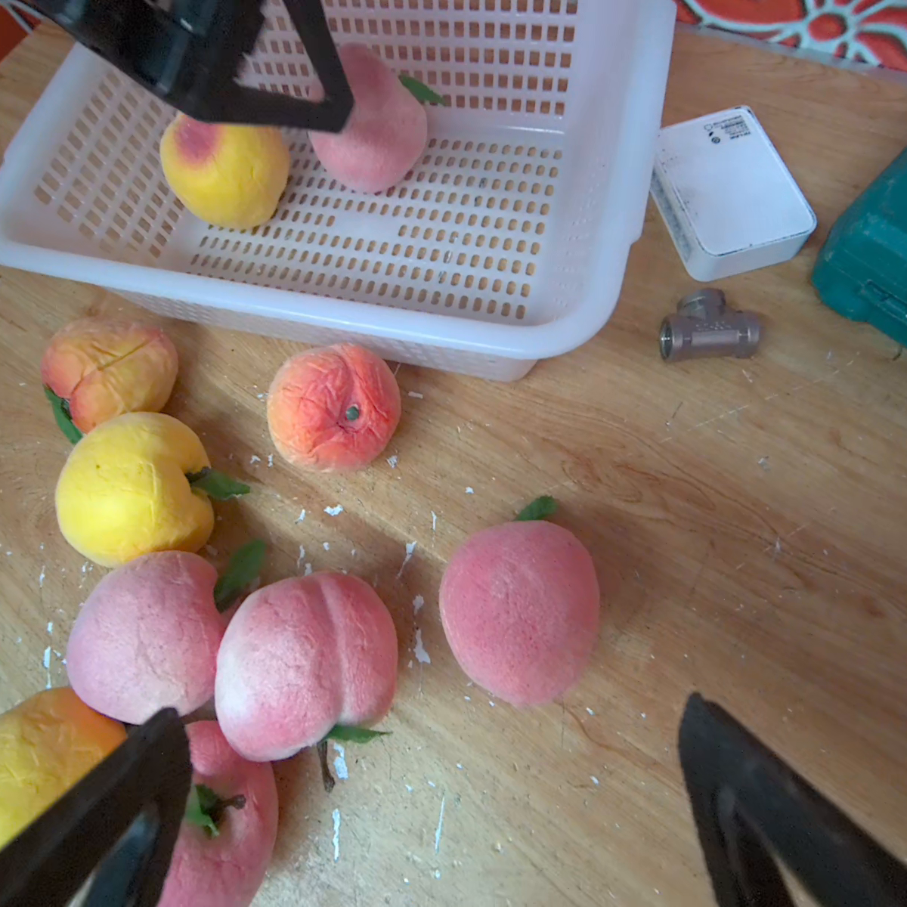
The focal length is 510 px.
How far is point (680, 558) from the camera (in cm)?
26.9
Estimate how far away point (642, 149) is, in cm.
23.3
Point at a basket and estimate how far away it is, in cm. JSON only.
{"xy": [322, 315], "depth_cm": 22.5}
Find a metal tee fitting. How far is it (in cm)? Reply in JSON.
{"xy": [707, 333], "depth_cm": 28.6}
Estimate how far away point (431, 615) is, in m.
0.28
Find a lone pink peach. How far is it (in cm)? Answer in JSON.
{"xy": [518, 613], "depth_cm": 20.7}
